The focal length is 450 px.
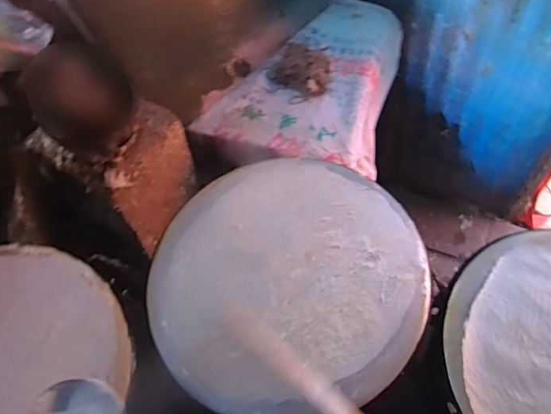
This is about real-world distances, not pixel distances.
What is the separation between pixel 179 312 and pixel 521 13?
87.4 centimetres

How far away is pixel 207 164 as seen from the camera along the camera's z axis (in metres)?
0.963

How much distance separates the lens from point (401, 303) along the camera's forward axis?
0.579m

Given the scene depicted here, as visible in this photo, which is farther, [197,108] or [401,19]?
[401,19]

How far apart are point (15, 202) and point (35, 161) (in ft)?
0.496

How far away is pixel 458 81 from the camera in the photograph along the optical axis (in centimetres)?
112.0

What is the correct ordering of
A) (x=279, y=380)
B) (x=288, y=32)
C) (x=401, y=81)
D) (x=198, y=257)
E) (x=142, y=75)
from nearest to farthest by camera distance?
(x=279, y=380), (x=198, y=257), (x=142, y=75), (x=288, y=32), (x=401, y=81)

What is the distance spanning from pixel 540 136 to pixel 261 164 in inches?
34.61

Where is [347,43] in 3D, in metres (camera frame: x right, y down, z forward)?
(0.166, -0.366, 1.009)

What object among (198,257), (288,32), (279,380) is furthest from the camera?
(288,32)

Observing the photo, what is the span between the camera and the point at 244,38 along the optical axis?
96.6 centimetres

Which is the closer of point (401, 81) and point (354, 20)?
point (354, 20)

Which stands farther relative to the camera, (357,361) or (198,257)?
(198,257)

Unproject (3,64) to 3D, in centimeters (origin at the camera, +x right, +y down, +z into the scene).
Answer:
(-47.3, -25.0, 86.3)

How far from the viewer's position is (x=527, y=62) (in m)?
0.975

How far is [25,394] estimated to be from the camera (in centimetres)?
56.8

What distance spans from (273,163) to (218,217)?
120mm

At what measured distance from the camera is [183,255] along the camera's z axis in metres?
0.640

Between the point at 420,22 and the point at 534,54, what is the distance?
266 millimetres

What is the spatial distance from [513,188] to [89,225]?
1.225 m

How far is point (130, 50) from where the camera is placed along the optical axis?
831 millimetres

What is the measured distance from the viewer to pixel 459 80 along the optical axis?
1.117 meters

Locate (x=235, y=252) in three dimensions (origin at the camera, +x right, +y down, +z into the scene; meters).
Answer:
(-0.051, 0.063, 0.625)
